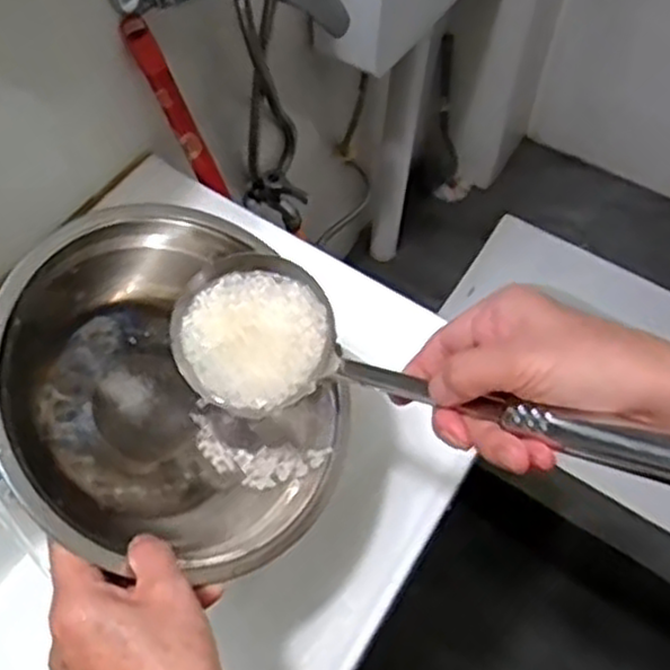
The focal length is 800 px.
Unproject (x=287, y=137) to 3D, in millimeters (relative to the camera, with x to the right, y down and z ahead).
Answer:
(-59, -245, 968)

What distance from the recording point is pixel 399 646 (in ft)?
4.15

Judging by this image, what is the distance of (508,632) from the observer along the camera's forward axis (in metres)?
1.29

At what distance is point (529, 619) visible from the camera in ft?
4.26

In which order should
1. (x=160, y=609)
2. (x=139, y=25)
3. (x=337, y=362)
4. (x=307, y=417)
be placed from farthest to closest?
(x=139, y=25)
(x=307, y=417)
(x=337, y=362)
(x=160, y=609)

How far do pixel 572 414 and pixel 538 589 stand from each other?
3.409 ft

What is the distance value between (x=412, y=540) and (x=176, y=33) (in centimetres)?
55.3

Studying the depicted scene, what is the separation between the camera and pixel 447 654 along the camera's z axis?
1268mm

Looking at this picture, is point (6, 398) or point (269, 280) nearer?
point (6, 398)

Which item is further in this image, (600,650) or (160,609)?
(600,650)

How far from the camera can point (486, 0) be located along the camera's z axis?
1257 mm

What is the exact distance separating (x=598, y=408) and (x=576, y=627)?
1058 mm

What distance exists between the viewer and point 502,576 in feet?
4.33

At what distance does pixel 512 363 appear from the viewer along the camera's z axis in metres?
0.35

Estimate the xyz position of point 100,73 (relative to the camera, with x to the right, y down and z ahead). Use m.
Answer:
(-0.230, -0.256, 0.749)

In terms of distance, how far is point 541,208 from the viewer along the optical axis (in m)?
1.55

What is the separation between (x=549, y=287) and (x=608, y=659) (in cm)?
59.9

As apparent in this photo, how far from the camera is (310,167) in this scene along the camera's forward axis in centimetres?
122.4

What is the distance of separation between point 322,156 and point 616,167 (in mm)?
777

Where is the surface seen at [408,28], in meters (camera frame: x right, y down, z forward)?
(0.094, -0.385, 0.976)

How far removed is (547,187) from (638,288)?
25.0 centimetres

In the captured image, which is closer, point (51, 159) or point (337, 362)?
point (337, 362)

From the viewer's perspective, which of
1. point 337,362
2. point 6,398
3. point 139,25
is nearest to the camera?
point 6,398
